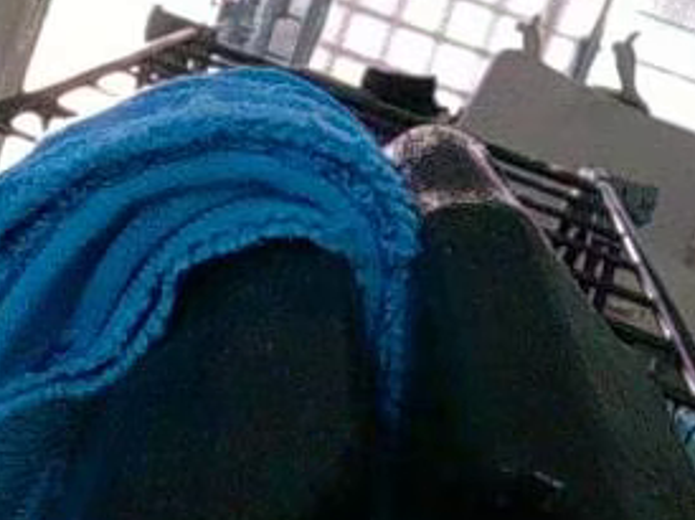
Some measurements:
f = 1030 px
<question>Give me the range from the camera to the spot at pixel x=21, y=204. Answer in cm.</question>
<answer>7.8</answer>
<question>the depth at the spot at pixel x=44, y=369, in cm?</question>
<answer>7.7</answer>
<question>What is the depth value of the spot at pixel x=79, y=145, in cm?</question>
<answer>7.7</answer>
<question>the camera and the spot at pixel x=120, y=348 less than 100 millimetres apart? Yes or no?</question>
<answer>Yes.</answer>
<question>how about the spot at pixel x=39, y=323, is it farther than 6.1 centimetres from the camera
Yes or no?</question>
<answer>Yes.</answer>
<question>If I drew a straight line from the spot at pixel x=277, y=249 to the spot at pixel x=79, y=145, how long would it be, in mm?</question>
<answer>17</answer>
